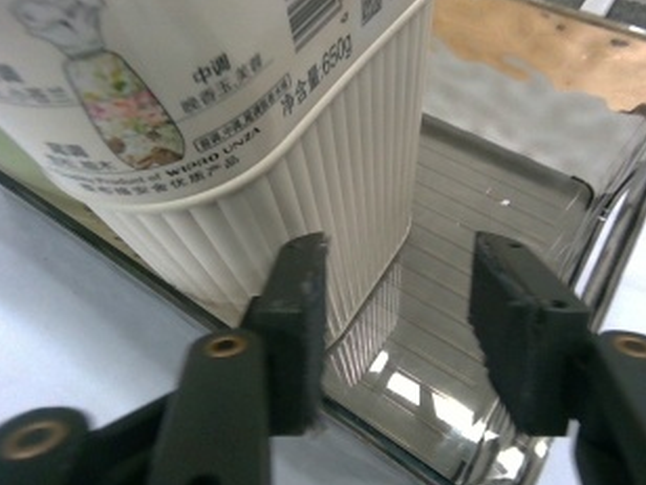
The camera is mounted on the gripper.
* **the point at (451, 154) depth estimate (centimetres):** 22
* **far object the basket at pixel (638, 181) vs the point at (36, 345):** point at (36, 345)
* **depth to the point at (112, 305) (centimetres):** 20
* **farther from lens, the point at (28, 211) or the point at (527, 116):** point at (28, 211)
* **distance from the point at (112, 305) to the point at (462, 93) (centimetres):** 18
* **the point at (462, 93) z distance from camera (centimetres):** 21
